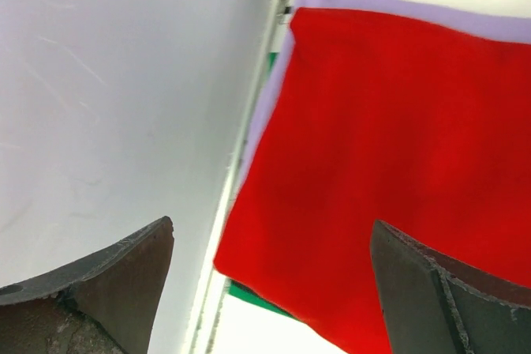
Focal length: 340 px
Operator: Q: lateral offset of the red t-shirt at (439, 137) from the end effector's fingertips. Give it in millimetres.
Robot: Something like 99 millimetres right.
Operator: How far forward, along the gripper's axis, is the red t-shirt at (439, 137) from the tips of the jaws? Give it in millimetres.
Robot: 70 millimetres.
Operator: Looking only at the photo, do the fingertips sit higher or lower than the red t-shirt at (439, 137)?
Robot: In the photo, the fingertips appear lower than the red t-shirt at (439, 137).
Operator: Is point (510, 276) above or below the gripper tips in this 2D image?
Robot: In the 2D image, point (510, 276) is below the gripper tips.
